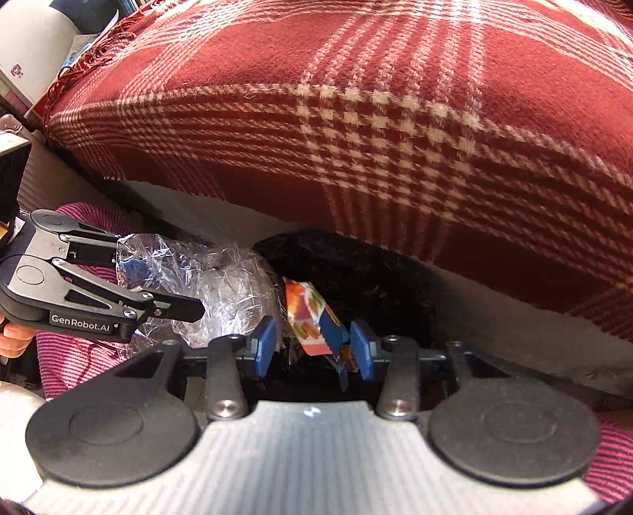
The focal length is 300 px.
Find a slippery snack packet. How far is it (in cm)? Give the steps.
Position in the image: (315, 324)
Endpoints: (292, 330), (327, 304)
Size in pixels = √((327 − 292)² + (330 − 304)²) = 44 px
Real size ≈ 2.2 cm
Depth = focal length × real size / size in pixels = 300 × 2.2 / 44 = 15.0 cm
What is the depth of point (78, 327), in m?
0.111
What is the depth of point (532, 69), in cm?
9.2
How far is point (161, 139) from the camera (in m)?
0.225
